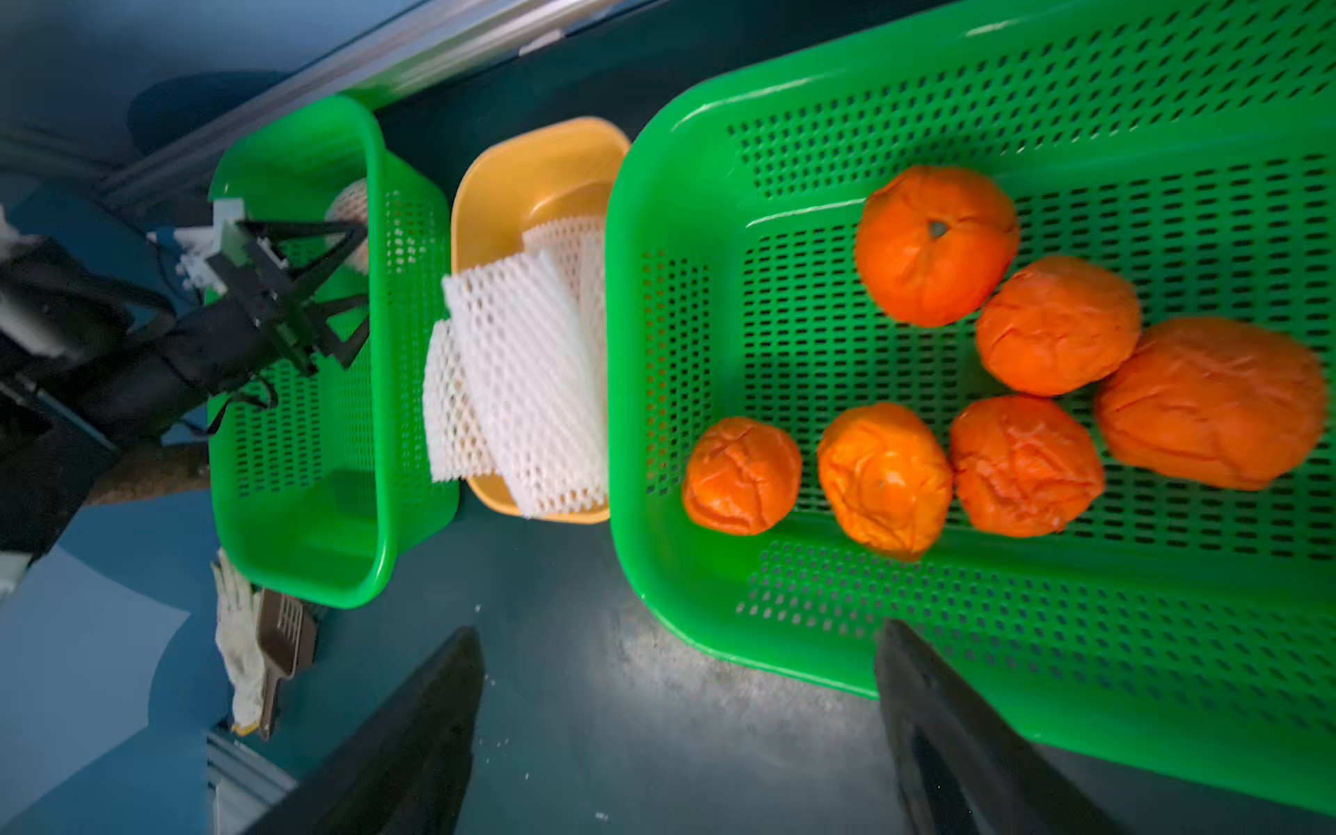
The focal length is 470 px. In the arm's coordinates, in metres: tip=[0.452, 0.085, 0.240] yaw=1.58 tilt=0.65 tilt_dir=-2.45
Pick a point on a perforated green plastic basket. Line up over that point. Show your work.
Perforated green plastic basket: at (1143, 636)
Going straight down, the gripper lands at: (824, 489)
Error right in the image ≈ 0.137 m
Error up in the image ≈ -0.042 m
Image right, in the arm's axes = (cos(yaw), sin(yaw)) = (cos(1.58), sin(1.58)) = (-0.009, 1.000)
Image up, in the arm's axes = (-sin(yaw), cos(yaw)) = (-1.000, -0.009)
Move = error right * image right + error up * image up = 0.137 * (-0.009, 1.000) + (-0.042) * (-1.000, -0.009) = (0.041, 0.137) m
New position = tip + move = (0.452, 0.085) + (0.041, 0.137) = (0.493, 0.222) m
Length of the move = sqrt(0.041^2 + 0.137^2) = 0.143 m
Lined up before moving (within 0.02 m)? 0.143 >= 0.02, so no
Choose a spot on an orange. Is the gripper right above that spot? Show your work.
Orange: at (1060, 323)
Going straight down, the gripper lands at: (824, 489)
Error right in the image ≈ 0.103 m
Error up in the image ≈ 0.081 m
Image right, in the arm's axes = (cos(yaw), sin(yaw)) = (cos(1.58), sin(1.58)) = (-0.009, 1.000)
Image up, in the arm's axes = (-sin(yaw), cos(yaw)) = (-1.000, -0.009)
Move = error right * image right + error up * image up = 0.103 * (-0.009, 1.000) + 0.081 * (-1.000, -0.009) = (-0.082, 0.102) m
New position = tip + move = (0.452, 0.085) + (-0.082, 0.102) = (0.370, 0.187) m
Length of the move = sqrt((-0.082)^2 + 0.102^2) = 0.131 m
Lined up (within 0.02 m)? 0.131 >= 0.02, so no
